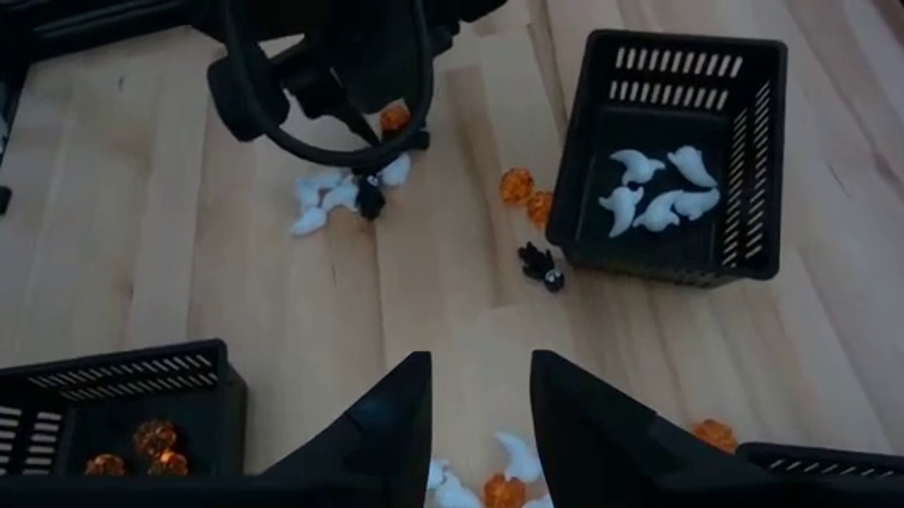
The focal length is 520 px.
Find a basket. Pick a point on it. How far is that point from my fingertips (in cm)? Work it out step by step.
Where the fingertips would meet: at (480, 371), depth ≈ 10.9 cm
Basket: at (674, 91), depth ≈ 33.9 cm
Forward = object depth - fingertip depth = 33.9 - 10.9 = 23.0 cm
Right of the fingertips ≈ 15.2 cm
Down from the fingertips ≈ -14.6 cm
Total distance = √(forward² + right² + down²) = √(23.0² + 15.2² + (-14.6)²) = 31.2 cm
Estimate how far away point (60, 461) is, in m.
0.320
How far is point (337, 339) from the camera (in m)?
0.328
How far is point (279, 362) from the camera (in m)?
0.327
